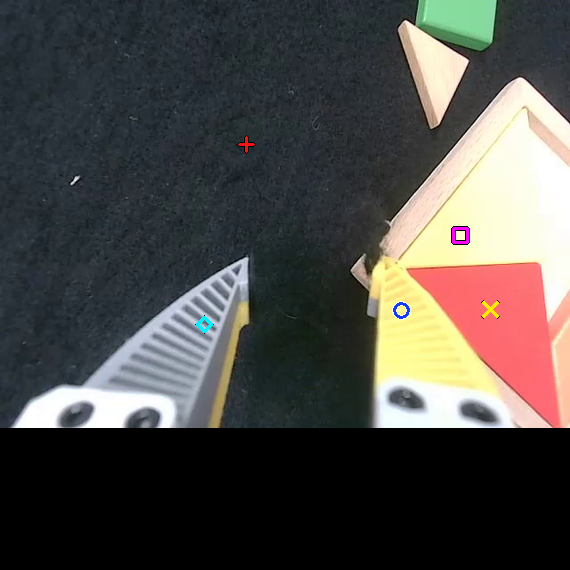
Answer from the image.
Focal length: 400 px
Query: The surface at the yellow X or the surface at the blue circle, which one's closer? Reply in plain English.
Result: The surface at the blue circle, by the look of it.
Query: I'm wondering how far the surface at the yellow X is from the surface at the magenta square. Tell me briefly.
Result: 3.2 cm or so.
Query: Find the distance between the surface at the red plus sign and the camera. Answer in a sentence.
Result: It's 16.4 cm away.
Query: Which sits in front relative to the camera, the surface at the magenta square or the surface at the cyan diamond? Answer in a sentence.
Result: The surface at the cyan diamond is closer.
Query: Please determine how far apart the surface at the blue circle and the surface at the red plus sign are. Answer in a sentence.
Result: The distance is about 8.9 cm.
